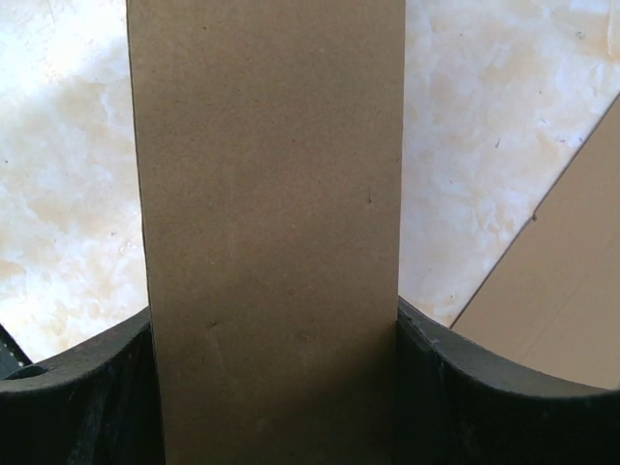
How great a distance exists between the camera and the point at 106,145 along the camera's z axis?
0.889ft

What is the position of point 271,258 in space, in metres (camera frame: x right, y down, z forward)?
(-0.009, 0.006, 0.100)

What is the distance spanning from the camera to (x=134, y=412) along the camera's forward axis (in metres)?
0.084

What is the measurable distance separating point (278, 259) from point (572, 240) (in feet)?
0.900

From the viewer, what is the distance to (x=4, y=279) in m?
0.283

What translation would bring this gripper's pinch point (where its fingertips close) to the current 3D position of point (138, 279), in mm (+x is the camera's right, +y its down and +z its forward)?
(-111, 11, 139)

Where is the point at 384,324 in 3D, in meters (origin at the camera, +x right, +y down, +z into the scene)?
(0.019, 0.023, 0.106)

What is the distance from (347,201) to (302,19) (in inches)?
1.64

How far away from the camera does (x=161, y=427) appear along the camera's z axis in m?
0.099

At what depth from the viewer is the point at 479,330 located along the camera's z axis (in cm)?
30.6

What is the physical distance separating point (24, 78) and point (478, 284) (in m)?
0.334

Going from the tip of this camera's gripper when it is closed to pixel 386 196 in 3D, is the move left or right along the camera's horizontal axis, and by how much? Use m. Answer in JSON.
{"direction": "right", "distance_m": 0.027}

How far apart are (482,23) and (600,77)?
8.7 cm

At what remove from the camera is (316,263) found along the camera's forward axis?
0.101 m

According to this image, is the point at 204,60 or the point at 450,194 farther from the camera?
the point at 450,194

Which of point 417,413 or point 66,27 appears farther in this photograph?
point 66,27

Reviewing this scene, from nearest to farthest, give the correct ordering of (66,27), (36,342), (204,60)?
(204,60) < (66,27) < (36,342)

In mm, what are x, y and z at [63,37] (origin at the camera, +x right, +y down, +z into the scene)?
(-156, -123, 257)

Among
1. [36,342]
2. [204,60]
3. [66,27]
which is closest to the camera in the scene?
[204,60]

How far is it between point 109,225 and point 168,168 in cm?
21.3

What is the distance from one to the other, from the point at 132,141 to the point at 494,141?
24.1cm

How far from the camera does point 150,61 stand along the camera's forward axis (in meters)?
0.091

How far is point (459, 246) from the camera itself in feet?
0.970

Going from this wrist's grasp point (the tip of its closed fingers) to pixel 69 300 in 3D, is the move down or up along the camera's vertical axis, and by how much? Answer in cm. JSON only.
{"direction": "down", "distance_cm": 2.7}

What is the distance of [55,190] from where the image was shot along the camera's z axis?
0.274 meters

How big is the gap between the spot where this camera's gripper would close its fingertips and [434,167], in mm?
177

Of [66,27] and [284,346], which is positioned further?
[66,27]
